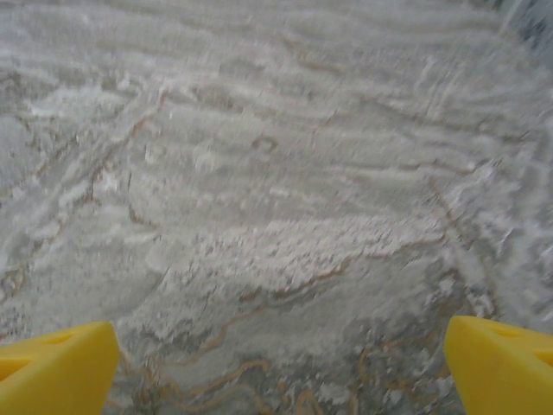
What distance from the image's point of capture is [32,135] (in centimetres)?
18.8

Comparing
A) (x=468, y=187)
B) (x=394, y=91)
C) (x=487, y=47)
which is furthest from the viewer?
(x=487, y=47)

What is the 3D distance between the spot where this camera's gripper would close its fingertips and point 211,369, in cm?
5.0

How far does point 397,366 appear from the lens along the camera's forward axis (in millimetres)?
134

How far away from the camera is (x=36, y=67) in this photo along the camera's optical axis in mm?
222

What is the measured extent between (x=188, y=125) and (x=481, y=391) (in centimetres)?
18.5

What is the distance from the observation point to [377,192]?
0.185m

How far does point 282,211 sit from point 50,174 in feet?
0.400

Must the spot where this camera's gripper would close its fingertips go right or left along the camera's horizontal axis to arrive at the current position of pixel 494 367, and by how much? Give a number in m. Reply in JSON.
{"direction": "right", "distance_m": 0.047}

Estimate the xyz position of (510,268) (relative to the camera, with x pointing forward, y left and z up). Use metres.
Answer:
(0.164, -0.114, -0.030)

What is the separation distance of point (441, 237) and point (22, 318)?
0.191m

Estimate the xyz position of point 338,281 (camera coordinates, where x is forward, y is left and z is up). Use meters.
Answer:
(0.153, -0.027, -0.033)

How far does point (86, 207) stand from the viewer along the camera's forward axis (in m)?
0.164

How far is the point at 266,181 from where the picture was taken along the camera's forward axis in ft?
0.599

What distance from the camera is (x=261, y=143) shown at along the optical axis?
198 mm

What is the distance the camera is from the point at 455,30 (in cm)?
30.1

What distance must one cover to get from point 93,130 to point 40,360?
0.156 metres

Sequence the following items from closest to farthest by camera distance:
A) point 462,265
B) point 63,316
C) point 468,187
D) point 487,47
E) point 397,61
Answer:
point 63,316 < point 462,265 < point 468,187 < point 397,61 < point 487,47

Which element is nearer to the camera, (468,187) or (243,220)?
(243,220)

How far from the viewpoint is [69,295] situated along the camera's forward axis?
0.456 feet

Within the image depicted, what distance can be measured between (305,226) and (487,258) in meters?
0.092

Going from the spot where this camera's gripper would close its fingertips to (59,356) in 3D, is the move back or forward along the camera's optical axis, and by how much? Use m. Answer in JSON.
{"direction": "back", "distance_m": 0.021}

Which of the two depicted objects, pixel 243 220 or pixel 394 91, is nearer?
pixel 243 220

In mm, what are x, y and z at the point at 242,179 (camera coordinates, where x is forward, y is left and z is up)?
(182, 19, 15)

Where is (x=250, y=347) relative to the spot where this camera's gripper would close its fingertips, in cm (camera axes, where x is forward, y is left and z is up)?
(4.0, 1.2, -2.0)

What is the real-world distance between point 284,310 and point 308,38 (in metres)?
0.223

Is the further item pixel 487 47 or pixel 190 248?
pixel 487 47
